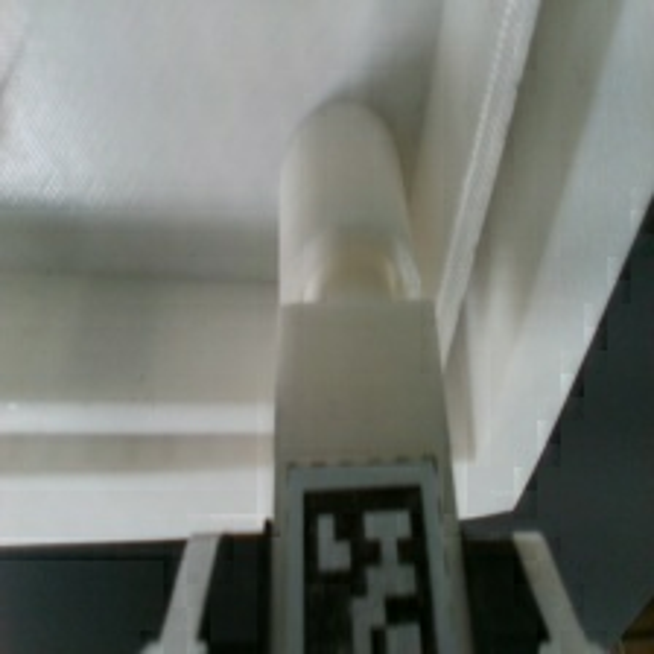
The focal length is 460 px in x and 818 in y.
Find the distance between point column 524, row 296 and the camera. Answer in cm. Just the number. 10.9
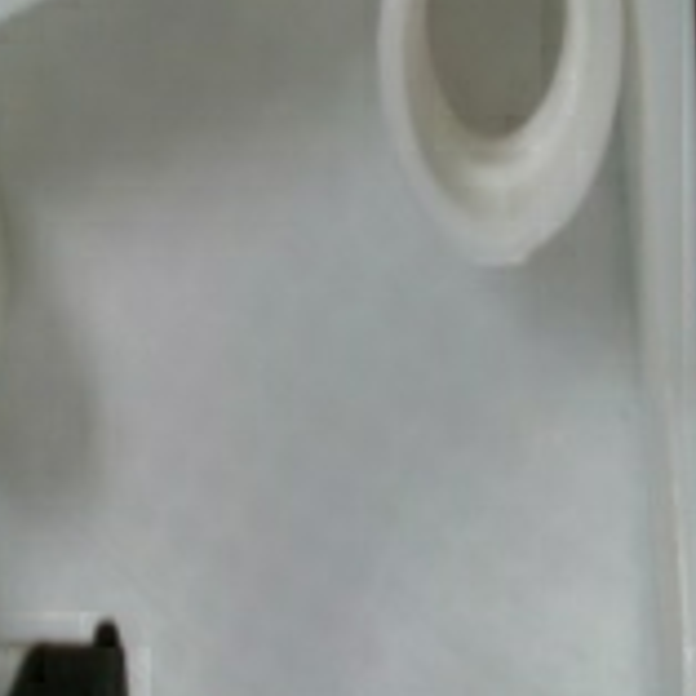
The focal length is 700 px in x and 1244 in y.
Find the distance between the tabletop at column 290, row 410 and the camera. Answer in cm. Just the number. 13.9
